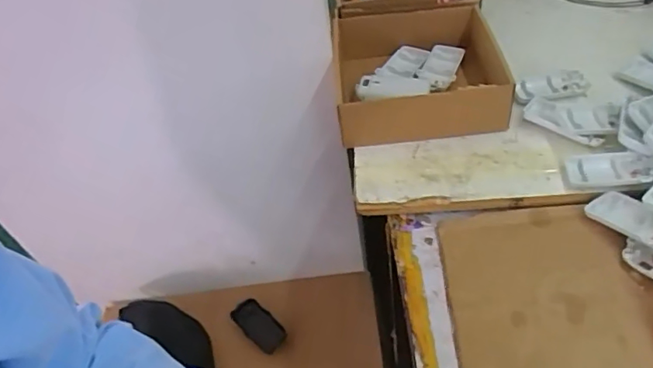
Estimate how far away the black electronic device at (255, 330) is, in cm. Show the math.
Endpoints: (238, 304), (281, 348)
Real size: about 11.1 cm
Apparent size = sqrt((281 - 238)^2 + (348 - 304)^2) = 62 px
Focal length: about 520 px
Depth = focal length * real size / apparent size = 520 * 11.1 / 62 = 93.1 cm
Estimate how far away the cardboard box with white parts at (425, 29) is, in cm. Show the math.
Endpoints: (334, 76), (513, 76)
Real size: about 23.3 cm
Apparent size = 513 - 334 = 179 px
Depth = focal length * real size / apparent size = 520 * 23.3 / 179 = 67.7 cm
